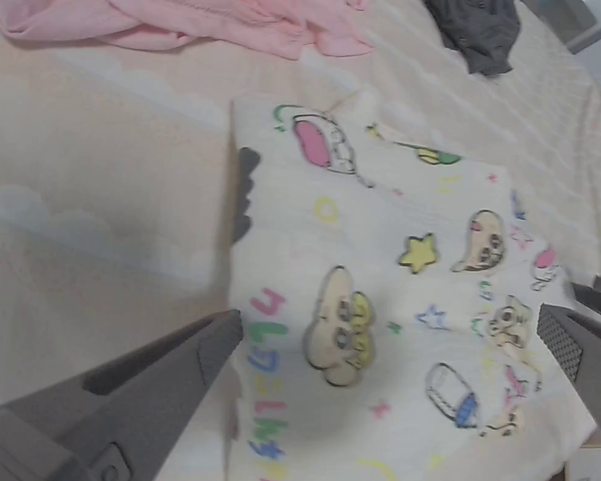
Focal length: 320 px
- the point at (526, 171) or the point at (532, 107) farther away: point at (532, 107)
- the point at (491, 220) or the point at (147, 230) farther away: point at (491, 220)
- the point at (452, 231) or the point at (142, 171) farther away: point at (452, 231)
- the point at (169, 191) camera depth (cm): 14.9
